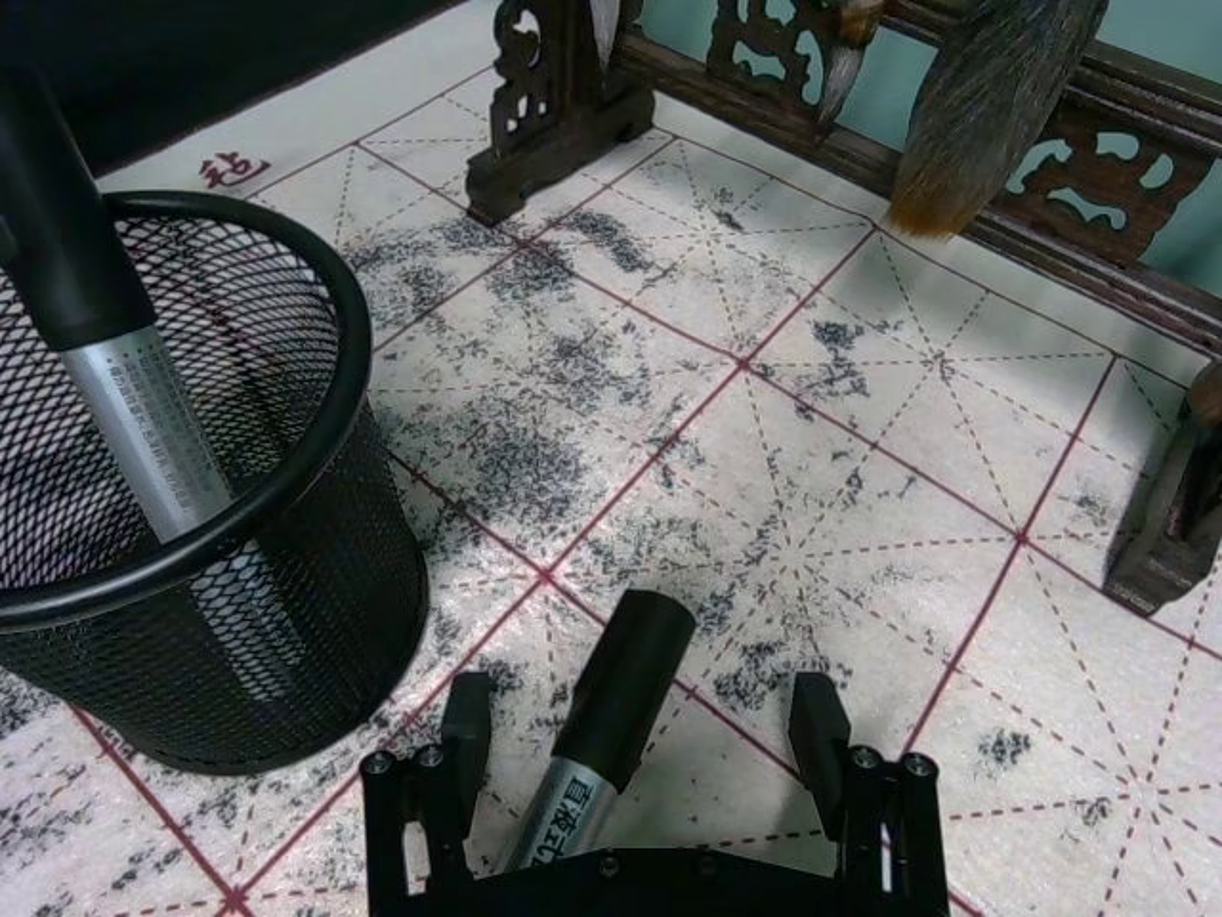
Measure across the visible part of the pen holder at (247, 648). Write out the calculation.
True span ≈ 12.4 cm
Edges: (212, 195), (212, 772)
Span in pixels = 772 - 195 = 577 px
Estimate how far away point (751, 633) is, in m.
0.198
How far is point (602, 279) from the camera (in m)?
0.273
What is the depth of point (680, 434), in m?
0.234
